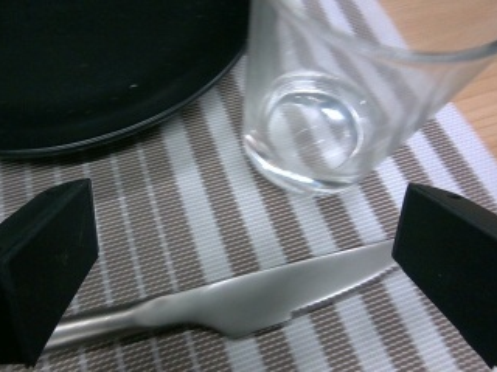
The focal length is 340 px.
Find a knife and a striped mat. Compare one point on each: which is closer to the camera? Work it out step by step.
Knife: at (227, 298), depth ~ 12.6 cm
Striped mat: at (149, 186), depth ~ 15.0 cm
Compare the depths: 12.6 < 15.0
Closer to the camera: knife
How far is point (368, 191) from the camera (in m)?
0.153
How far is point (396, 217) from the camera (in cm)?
14.8
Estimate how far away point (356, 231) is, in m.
0.144
